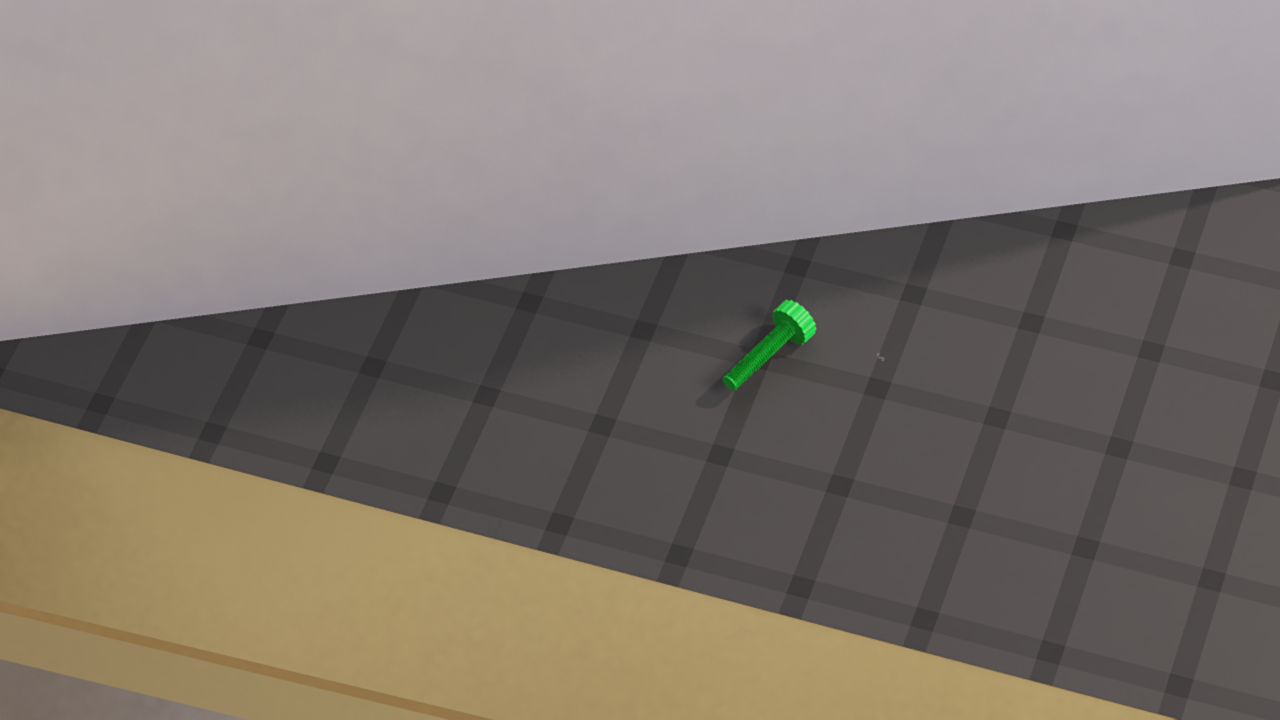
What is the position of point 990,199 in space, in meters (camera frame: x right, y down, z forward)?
(0.097, -0.044, 1.009)

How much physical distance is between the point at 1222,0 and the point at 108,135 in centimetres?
29.3

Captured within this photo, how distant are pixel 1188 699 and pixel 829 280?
16.3cm

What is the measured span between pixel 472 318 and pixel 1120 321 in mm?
177

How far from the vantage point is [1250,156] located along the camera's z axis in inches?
39.65

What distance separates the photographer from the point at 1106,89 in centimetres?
97.7

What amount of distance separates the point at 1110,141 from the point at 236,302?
244 millimetres

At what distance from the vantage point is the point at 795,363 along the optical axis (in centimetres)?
98.7

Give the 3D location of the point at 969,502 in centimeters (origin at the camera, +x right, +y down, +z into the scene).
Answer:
(8.7, 3.7, 95.7)

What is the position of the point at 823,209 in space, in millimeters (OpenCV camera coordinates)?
(51, -41, 1004)

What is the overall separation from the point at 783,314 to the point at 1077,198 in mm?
93

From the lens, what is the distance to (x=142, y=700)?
6.165 feet

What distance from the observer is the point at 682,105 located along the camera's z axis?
0.962m

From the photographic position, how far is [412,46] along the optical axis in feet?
3.058

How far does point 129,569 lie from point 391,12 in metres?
0.165

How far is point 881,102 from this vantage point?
3.185 feet

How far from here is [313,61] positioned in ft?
3.058

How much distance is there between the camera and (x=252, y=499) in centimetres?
97.1
